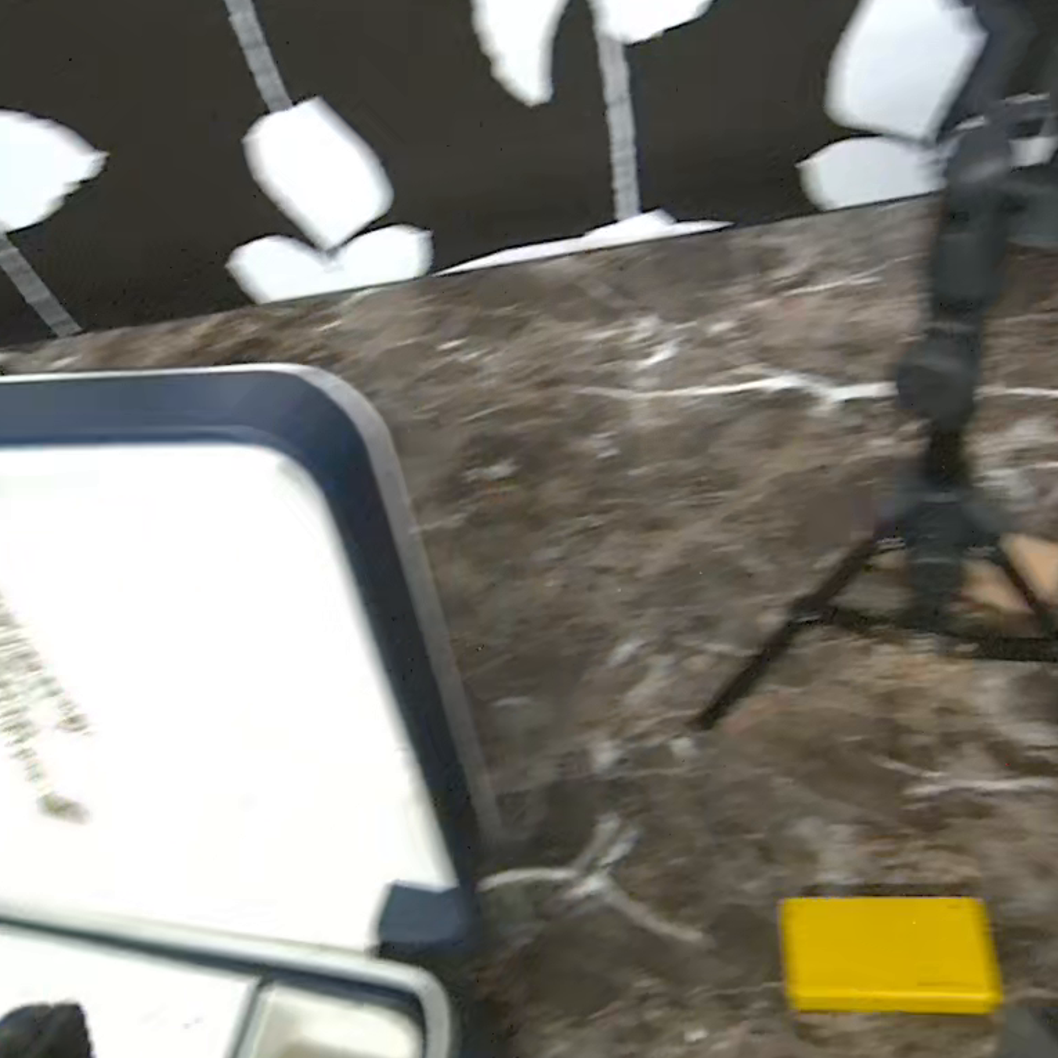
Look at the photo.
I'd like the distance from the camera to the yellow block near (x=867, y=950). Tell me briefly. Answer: The yellow block near (x=867, y=950) sits 29.5 centimeters from the camera.
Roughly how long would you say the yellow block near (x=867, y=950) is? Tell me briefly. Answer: The span of the yellow block near (x=867, y=950) along its longest direction is 6.3 centimeters.
